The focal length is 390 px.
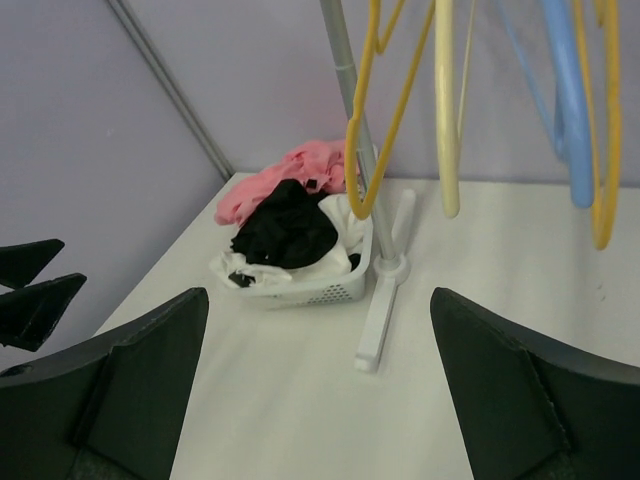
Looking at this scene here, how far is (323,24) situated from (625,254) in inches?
22.87

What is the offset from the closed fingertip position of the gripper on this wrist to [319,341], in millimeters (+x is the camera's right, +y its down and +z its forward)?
(-5, 136, 477)

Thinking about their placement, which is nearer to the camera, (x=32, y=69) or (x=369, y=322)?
(x=369, y=322)

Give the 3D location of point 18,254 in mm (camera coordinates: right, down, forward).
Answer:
(-358, 12, 454)

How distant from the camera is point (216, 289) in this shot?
80.0 centimetres

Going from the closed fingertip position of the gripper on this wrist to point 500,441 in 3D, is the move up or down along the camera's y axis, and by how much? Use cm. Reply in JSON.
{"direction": "down", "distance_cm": 2.8}

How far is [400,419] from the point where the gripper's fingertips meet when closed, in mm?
421

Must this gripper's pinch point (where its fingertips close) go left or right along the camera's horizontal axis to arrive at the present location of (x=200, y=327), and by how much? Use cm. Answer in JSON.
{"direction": "left", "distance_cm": 4.3}

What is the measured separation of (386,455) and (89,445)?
1.569 feet

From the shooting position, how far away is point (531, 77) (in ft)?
1.837

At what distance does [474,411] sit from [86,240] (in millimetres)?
929

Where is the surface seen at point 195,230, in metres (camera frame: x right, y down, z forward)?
(-0.321, -0.034, 0.978)

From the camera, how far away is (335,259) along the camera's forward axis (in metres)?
0.599

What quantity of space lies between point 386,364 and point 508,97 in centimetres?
44.6

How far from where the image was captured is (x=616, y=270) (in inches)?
20.97

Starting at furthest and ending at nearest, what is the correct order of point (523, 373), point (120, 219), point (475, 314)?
point (120, 219), point (475, 314), point (523, 373)

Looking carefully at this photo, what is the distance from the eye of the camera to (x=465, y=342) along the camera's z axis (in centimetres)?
11.5

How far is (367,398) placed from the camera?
536mm

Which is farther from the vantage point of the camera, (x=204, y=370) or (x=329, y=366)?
(x=204, y=370)

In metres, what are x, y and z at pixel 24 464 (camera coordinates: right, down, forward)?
(-0.047, 0.035, 0.061)

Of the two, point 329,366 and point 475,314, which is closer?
point 475,314

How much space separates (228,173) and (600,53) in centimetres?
88.6

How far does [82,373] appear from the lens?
0.072 m

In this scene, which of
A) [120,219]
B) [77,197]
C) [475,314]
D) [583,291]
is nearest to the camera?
[475,314]

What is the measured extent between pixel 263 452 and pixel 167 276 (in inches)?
19.54

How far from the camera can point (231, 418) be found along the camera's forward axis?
1.931 ft

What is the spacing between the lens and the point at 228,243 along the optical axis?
35.12 inches
